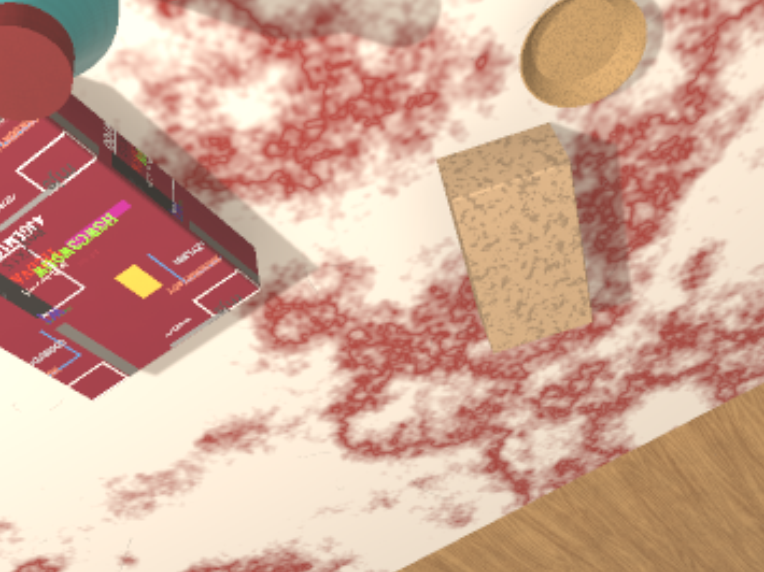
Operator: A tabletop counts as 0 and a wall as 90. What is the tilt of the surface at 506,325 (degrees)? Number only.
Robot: 0
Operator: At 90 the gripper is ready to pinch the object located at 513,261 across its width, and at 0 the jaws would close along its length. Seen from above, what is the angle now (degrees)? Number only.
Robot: 74
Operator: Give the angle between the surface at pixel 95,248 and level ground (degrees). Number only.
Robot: 0
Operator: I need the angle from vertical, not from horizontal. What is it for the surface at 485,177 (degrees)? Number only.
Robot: 1
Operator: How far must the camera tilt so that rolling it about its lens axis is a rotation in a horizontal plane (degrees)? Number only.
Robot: 45
